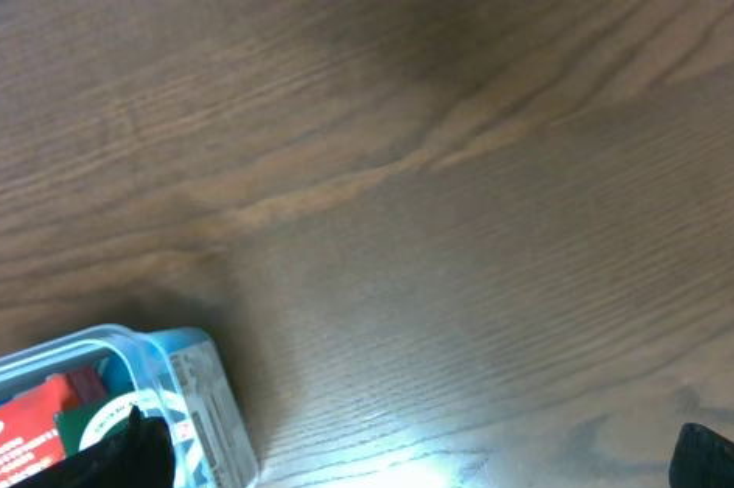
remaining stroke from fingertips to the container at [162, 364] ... 13.9 centimeters
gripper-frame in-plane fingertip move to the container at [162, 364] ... Left by 13.1 centimeters, then down by 7.4 centimeters
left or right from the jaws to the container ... Left
